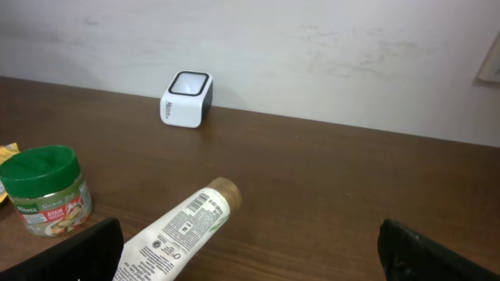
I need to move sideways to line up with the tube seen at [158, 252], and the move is 8.4cm to the left.
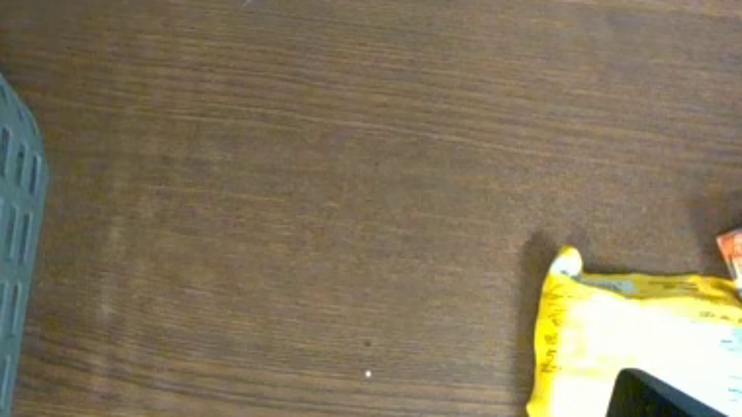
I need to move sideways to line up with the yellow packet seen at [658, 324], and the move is 19.7cm to the right.
